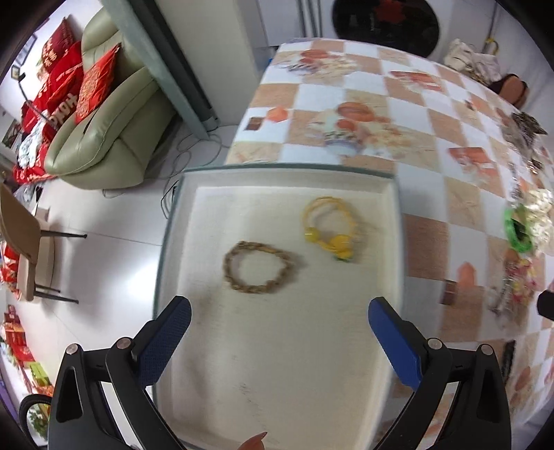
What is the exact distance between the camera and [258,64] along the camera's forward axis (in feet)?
2.117

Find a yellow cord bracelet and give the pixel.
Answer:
(330,225)

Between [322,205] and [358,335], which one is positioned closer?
[358,335]

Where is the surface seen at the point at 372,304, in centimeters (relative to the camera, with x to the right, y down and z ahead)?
(5.0, 3.6, 10.3)

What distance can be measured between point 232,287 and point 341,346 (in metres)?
0.111

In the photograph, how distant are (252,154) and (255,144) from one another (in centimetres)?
1.5

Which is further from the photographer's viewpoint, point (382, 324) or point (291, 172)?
point (291, 172)

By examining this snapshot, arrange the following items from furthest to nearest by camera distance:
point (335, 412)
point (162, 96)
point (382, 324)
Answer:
point (162, 96), point (335, 412), point (382, 324)

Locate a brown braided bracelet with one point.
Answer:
(258, 268)

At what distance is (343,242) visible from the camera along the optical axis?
18.3cm

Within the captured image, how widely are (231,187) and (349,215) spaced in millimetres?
123

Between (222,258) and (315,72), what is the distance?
12.25 inches

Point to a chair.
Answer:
(24, 252)

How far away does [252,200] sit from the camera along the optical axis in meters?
0.212

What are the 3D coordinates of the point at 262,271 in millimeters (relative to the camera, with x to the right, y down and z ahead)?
(-15, 31, 189)

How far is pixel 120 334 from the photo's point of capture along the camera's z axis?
30.17 inches

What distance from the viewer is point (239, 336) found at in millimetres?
177

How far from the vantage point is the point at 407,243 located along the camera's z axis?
18.3 centimetres

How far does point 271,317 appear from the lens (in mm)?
178

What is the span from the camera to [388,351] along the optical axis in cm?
7.8
